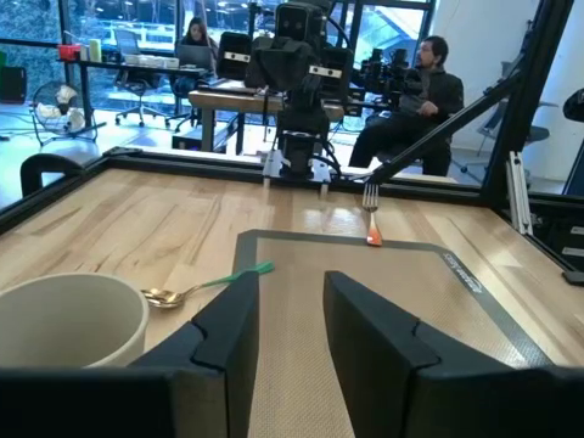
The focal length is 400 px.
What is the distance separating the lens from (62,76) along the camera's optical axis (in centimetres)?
422.2

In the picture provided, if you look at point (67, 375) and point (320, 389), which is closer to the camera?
point (67, 375)

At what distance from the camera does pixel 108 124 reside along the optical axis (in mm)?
4394

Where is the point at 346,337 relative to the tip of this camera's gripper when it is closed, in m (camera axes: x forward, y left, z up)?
(-0.022, -0.011, -0.006)

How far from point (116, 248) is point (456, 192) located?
61.9cm

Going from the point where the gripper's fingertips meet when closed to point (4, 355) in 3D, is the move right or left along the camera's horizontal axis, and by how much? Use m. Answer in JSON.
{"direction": "left", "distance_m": 0.146}

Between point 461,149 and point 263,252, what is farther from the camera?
point 461,149

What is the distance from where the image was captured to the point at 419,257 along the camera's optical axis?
54.4 centimetres

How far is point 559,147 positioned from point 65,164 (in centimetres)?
403.7

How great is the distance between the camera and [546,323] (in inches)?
17.16

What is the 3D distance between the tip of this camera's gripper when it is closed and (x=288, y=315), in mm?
292

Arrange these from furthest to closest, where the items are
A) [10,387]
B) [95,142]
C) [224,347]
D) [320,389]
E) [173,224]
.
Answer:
[95,142] > [173,224] > [320,389] > [224,347] > [10,387]

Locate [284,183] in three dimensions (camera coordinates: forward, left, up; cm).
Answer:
(75.6, 1.7, 6.8)

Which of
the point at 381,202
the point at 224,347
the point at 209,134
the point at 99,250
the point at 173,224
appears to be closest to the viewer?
the point at 224,347

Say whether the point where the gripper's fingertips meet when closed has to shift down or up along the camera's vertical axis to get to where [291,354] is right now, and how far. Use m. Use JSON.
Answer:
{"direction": "down", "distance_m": 0.097}

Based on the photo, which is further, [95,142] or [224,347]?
[95,142]

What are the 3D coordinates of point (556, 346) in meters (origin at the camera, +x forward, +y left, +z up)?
(0.400, -0.255, -0.123)

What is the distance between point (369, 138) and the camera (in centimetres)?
234.7

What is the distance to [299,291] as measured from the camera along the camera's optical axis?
0.433 m

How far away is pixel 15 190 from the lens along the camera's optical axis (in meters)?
2.811

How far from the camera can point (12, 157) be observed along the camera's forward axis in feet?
11.369

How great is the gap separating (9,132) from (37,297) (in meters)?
4.878

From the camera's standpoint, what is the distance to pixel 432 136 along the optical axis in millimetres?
729

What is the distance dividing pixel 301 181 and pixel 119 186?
325mm

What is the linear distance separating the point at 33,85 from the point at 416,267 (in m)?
5.109

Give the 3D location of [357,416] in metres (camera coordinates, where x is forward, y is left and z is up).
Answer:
(0.083, -0.013, -0.041)

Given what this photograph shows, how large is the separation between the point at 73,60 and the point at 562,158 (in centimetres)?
479.3
